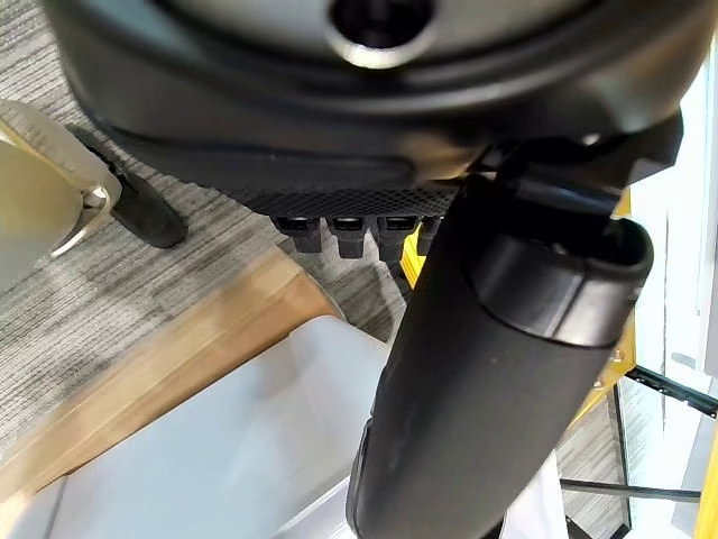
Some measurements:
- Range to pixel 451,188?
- Around 0.093 m.
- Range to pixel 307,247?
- Around 0.171 m.
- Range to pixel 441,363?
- Around 0.074 m.
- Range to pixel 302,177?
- Around 0.061 m.
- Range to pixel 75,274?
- Around 0.512 m.
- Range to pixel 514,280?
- Around 0.060 m.
